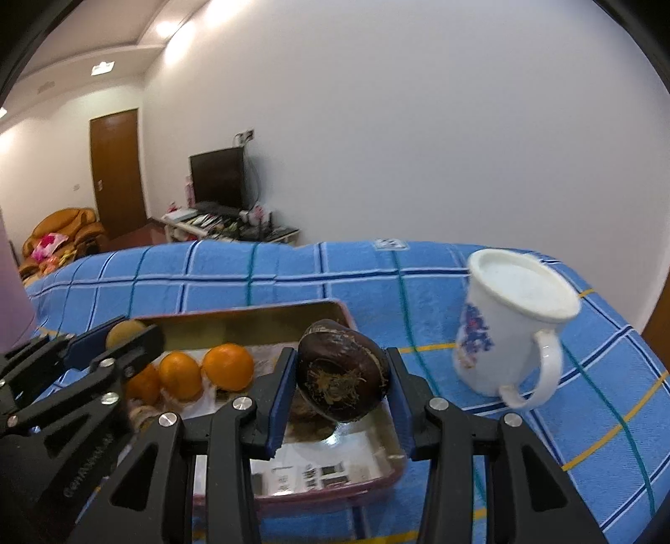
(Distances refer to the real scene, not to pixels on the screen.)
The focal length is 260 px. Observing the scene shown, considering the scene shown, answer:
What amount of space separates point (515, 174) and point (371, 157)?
2.152ft

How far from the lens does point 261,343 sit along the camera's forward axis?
0.732 feet

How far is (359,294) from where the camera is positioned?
24.8 cm

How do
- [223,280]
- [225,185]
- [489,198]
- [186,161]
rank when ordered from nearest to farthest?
1. [223,280]
2. [489,198]
3. [225,185]
4. [186,161]

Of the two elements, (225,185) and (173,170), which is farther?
(173,170)

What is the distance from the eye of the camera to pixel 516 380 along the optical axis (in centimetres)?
15.6

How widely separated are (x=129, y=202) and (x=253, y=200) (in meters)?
3.189

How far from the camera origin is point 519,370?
148 millimetres

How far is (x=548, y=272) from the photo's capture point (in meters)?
0.165

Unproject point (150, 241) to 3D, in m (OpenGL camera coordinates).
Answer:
(-2.546, 0.641, -2.770)

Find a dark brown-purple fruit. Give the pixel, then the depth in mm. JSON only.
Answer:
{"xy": [341, 369], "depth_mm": 95}

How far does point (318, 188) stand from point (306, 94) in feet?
1.875

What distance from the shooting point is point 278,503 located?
83mm

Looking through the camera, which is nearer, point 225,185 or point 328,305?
point 328,305

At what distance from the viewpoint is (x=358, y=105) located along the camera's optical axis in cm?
100.1

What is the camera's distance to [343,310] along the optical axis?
203 millimetres

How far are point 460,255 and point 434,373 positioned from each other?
0.147 meters

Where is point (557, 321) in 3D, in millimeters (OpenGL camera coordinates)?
(139, -21, -117)
